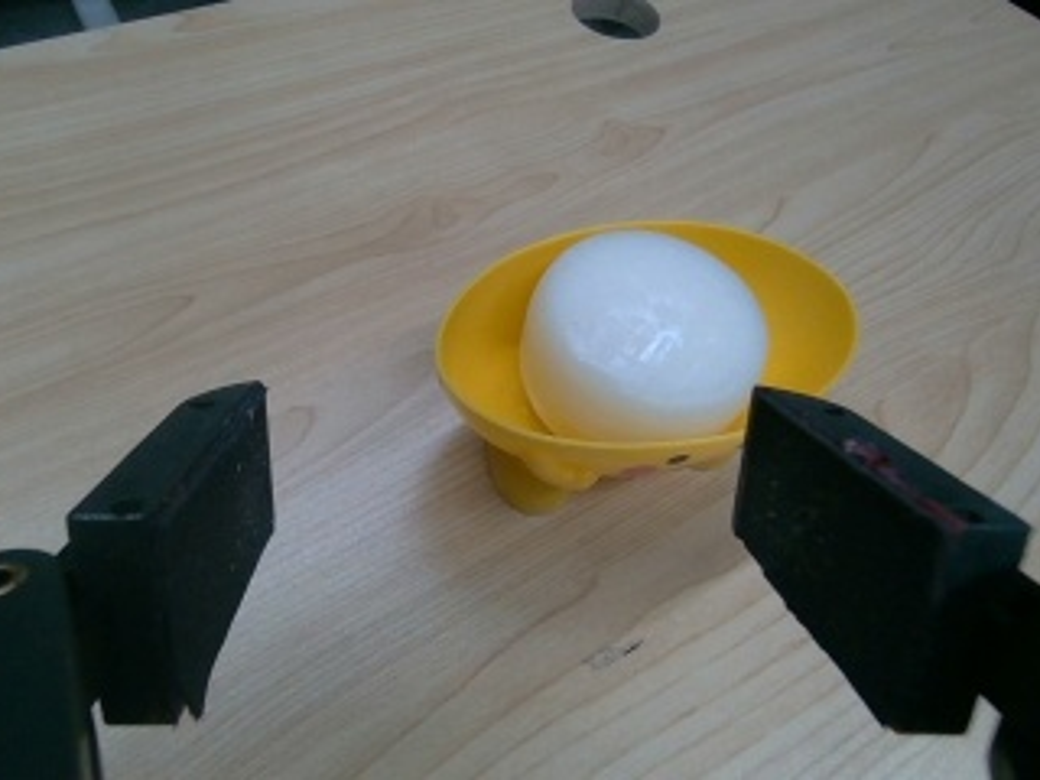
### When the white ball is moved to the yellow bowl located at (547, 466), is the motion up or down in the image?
Down.

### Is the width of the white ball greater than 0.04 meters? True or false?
True.

